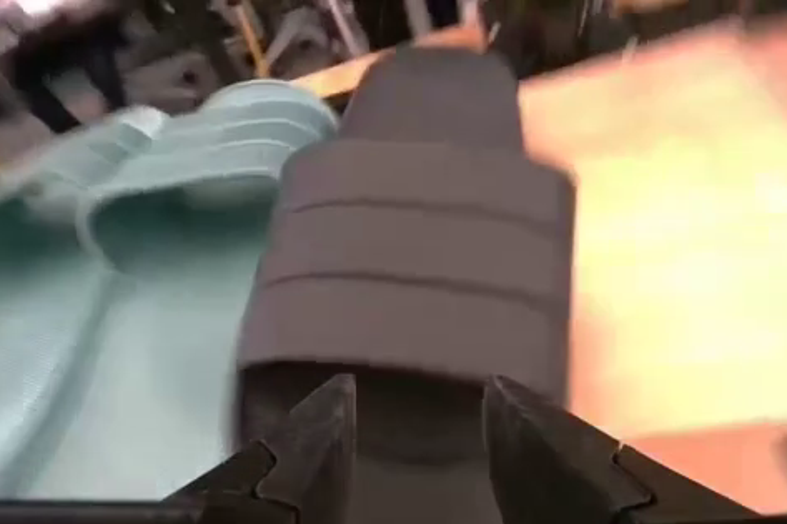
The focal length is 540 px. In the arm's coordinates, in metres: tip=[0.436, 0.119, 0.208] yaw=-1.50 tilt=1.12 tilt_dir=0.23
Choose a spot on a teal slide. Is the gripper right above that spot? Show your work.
Teal slide: at (100, 247)
Where the gripper would land: (480, 516)
Gap right in the picture: about -0.141 m
Gap up in the picture: about 0.115 m
Picture right, in the arm's axes = (cos(yaw), sin(yaw)) = (cos(-1.50), sin(-1.50)) = (0.071, -0.997)
Picture up, in the arm's axes = (-sin(yaw), cos(yaw)) = (0.997, 0.071)
Move = gap right * picture right + gap up * picture up = -0.141 * (0.071, -0.997) + 0.115 * (0.997, 0.071) = (0.105, 0.149) m
New position = tip + move = (0.436, 0.119) + (0.105, 0.149) = (0.541, 0.268) m
Distance to move = sqrt(0.105^2 + 0.149^2) = 0.182 m
Lined up (within 0.02 m)? 0.182 >= 0.02, so no
